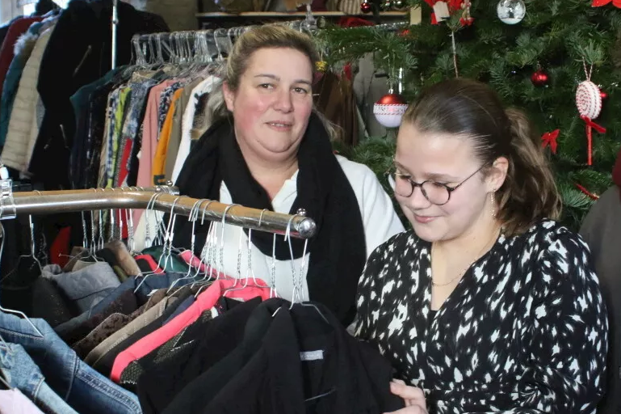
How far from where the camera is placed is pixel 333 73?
11.8ft

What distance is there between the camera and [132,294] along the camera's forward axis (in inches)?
60.2

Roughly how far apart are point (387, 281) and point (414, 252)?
77mm

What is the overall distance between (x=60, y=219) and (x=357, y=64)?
1917 millimetres

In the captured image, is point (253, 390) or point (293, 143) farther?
point (293, 143)

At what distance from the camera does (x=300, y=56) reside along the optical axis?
6.99ft

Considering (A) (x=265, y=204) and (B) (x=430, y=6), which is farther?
(B) (x=430, y=6)

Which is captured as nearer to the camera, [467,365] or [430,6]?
[467,365]

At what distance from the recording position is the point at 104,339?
1429 mm

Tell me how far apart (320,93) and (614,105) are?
150 cm

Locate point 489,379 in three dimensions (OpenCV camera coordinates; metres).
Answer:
(0.29, 0.28, 1.48)

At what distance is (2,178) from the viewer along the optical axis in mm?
1907

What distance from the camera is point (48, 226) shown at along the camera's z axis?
4.51m

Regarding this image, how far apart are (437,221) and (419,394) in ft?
1.08

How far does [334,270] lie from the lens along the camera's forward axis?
1991 millimetres

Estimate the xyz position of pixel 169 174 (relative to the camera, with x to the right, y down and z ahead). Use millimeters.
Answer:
(-526, -124, 3530)

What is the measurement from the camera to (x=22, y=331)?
52.1 inches

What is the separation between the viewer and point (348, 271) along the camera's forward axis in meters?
2.02

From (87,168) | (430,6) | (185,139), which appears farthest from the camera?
(87,168)

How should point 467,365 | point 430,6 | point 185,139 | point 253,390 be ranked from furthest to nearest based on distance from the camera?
1. point 185,139
2. point 430,6
3. point 467,365
4. point 253,390

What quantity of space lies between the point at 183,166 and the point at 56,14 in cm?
303

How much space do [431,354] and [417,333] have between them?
5 cm

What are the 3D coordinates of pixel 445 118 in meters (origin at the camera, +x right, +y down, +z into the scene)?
(0.23, -0.15, 1.53)
